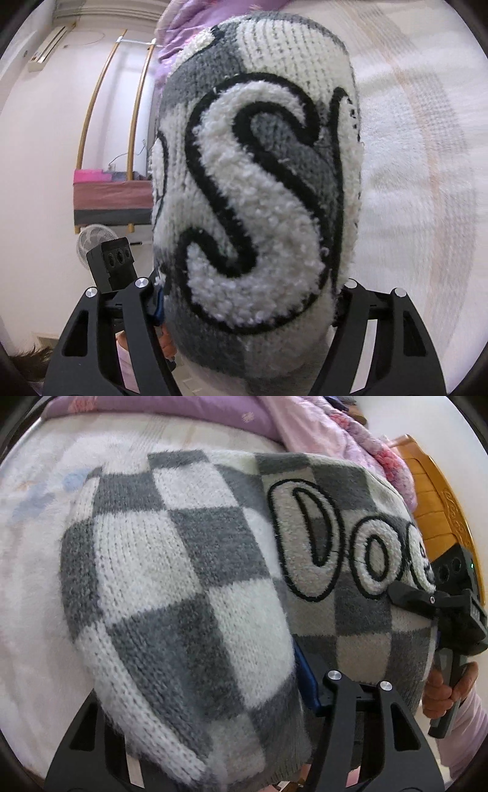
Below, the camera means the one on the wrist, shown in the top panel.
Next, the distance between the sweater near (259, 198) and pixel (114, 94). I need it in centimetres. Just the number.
229.0
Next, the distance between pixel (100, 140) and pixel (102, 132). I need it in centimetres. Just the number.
9.2
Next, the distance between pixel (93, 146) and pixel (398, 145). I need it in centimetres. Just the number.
207.0
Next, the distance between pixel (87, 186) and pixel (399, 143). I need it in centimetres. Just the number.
155.5
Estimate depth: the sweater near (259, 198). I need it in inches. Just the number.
2.1
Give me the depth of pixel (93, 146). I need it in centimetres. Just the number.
133.1
